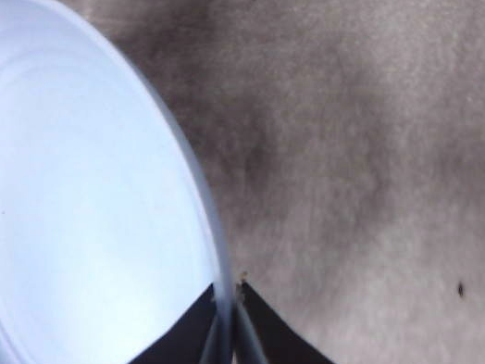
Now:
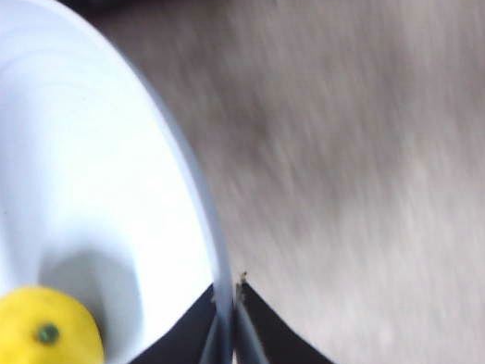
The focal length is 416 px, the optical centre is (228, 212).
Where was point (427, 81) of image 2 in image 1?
[386, 98]
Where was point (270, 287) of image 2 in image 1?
hidden
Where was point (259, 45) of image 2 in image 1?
[233, 41]
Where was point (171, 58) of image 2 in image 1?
[143, 40]
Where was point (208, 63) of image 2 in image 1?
[180, 51]
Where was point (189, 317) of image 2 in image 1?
on the gripper
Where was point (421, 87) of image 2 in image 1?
[380, 104]
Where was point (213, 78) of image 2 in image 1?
[182, 66]
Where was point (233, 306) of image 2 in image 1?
on the gripper
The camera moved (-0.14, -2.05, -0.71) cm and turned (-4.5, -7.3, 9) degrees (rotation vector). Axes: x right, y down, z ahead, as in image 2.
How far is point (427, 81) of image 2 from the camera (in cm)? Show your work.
Same point in image 1: (386, 98)
Lens distortion: small
Without the rotation = (386, 98) rotated by (4.5, 7.3, -9) degrees = (431, 24)
Parallax in y = 24 − 81 = -57 px
Pixels from centre = 24 − 212 = -188 px
Depth = (focal length × move down − pixels from centre × move ahead) ÷ parallax = (416 × (-2.05) − (-188) × (-0.71)) ÷ (-57) = (-852.8 − 133.48) ÷ (-57) = -986.28 ÷ (-57) = 17.3 cm
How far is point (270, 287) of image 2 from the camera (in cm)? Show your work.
Same point in image 1: hidden, so can't triangulate
Estimated depth ≈ 23.1 cm
